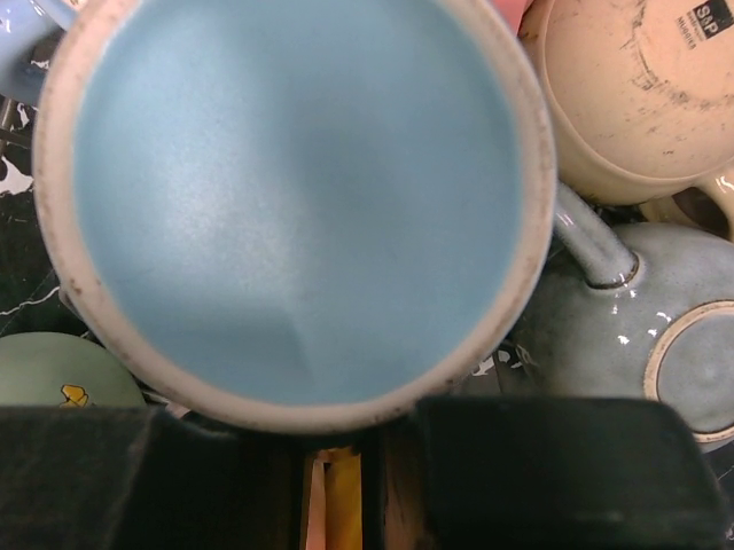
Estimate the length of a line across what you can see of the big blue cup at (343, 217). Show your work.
True size ~ 7.8 cm
Edge pixels: (39, 217), (551, 217)
Size in pixels = 551 - 39 = 512 px
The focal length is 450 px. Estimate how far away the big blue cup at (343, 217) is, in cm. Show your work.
Depth = focal length * true size / size in pixels = 450 * 7.8 / 512 = 6.9 cm
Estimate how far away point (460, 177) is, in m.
0.072
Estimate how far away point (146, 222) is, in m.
0.068
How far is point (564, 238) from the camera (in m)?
0.163
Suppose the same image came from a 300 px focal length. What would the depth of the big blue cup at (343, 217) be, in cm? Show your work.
Depth = focal length * true size / size in pixels = 300 * 7.8 / 512 = 4.6 cm
